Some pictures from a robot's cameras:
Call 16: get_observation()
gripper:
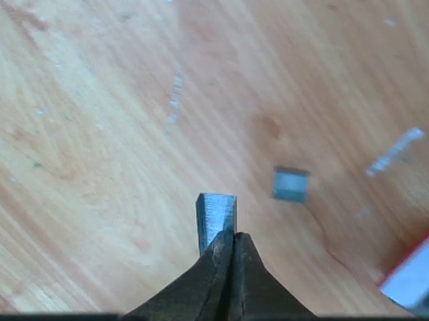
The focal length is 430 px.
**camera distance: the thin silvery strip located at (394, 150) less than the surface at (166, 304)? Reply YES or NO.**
NO

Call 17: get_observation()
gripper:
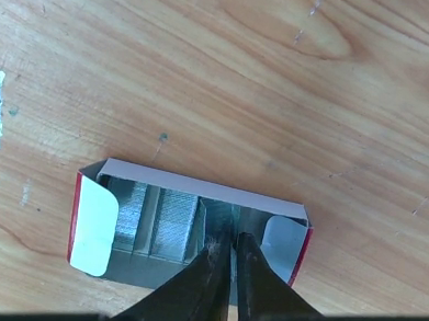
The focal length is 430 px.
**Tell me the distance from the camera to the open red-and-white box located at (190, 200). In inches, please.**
roughly 5.6 inches

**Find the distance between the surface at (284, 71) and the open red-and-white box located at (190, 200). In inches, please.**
roughly 2.0 inches

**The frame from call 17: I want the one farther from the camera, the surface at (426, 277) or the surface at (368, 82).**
the surface at (426, 277)

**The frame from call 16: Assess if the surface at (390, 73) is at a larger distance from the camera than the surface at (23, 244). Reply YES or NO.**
NO

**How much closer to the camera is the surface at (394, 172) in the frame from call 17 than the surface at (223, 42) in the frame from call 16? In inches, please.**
1.0 inches

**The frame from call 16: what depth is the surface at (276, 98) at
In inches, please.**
roughly 6.6 inches

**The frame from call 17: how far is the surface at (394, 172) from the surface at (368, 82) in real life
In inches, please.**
roughly 1.3 inches

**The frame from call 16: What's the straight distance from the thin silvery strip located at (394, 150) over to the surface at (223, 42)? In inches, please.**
roughly 3.1 inches

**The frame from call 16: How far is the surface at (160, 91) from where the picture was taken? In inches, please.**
roughly 7.1 inches

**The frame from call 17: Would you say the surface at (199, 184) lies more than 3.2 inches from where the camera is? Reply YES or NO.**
YES

